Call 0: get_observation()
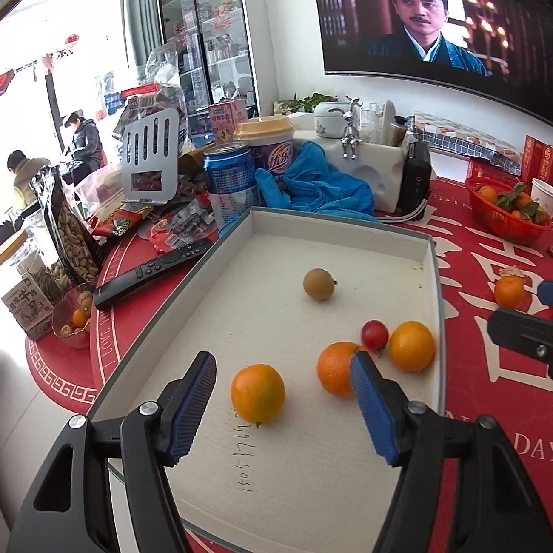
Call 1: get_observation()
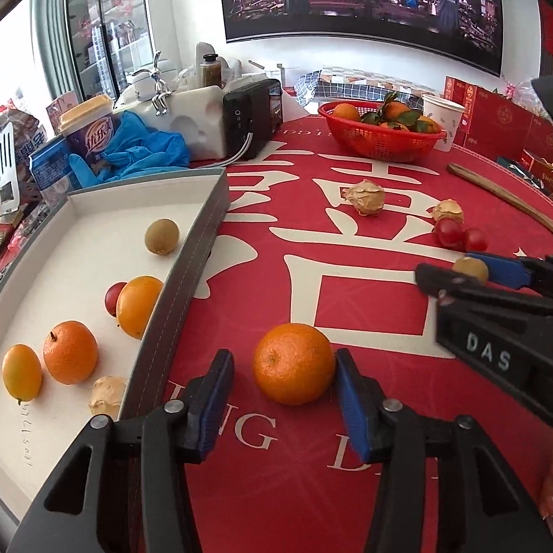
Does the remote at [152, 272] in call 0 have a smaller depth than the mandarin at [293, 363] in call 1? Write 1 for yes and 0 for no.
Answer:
0
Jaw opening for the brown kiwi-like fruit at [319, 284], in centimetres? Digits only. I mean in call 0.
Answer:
2.8
